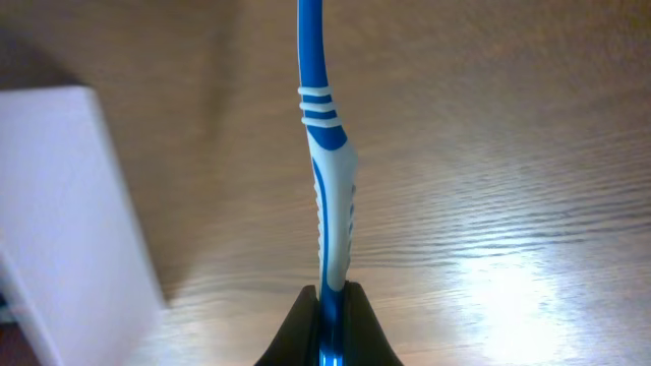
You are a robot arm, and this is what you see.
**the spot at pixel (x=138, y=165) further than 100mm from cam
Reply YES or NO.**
YES

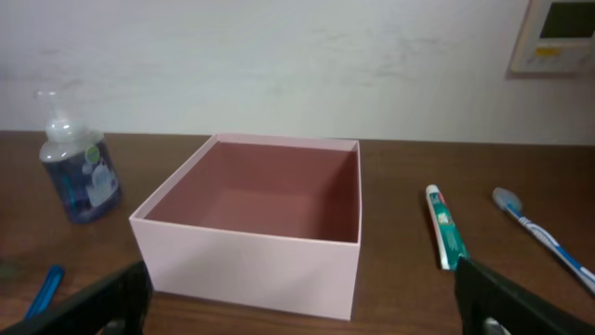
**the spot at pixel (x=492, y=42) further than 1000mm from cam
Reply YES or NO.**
NO

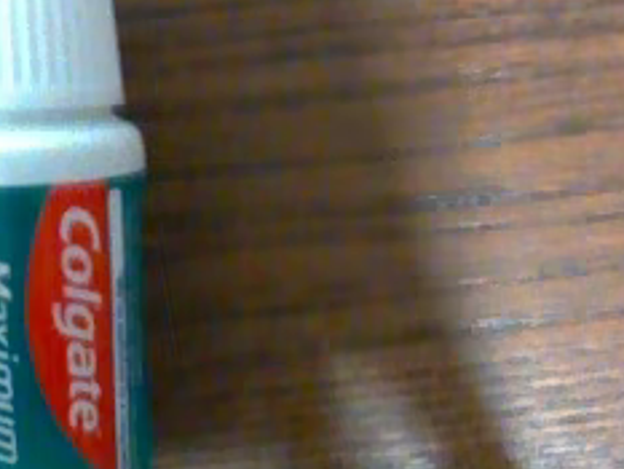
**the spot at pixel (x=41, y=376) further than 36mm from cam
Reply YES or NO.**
YES

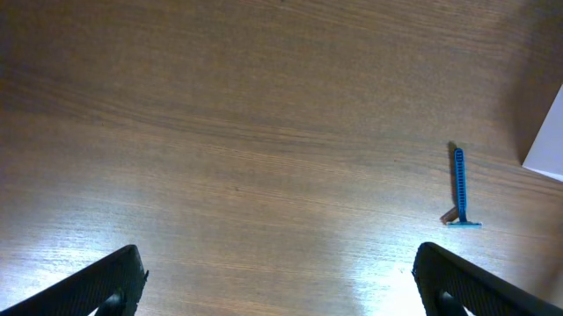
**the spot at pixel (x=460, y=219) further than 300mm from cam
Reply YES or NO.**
YES

